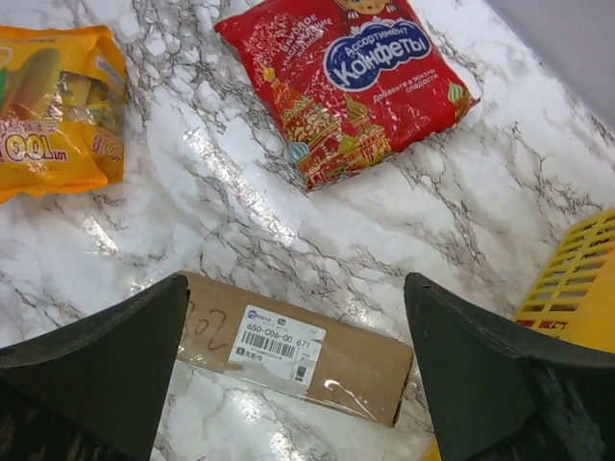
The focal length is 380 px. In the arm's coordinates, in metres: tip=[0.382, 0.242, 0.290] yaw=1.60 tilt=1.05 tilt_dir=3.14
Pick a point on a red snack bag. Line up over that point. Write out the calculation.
Red snack bag: pixel (353, 82)
Where the gripper would land: (294, 293)
Offset right in the picture ≈ 0.062 m
Offset up in the picture ≈ 0.214 m
Picture right, in the arm's axes = (cos(yaw), sin(yaw)) = (cos(1.60), sin(1.60)) = (-0.029, 1.000)
Picture up, in the arm's axes = (-sin(yaw), cos(yaw)) = (-1.000, -0.029)
Move = offset right · picture right + offset up · picture up = 0.062 · (-0.029, 1.000) + 0.214 · (-1.000, -0.029) = (-0.216, 0.056) m
Goal = tip + move = (0.382, 0.242) + (-0.216, 0.056) = (0.166, 0.298) m
Distance to move = √((-0.216)² + 0.056²) = 0.223 m
Already lined up (within 0.02 m)? 0.223 ≥ 0.02, so no
